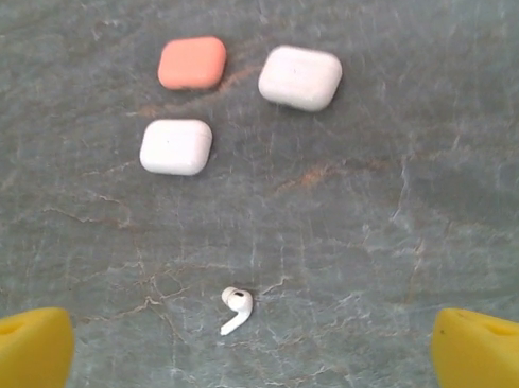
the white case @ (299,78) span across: 6 cm
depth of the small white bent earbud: 27 cm
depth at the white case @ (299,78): 30 cm
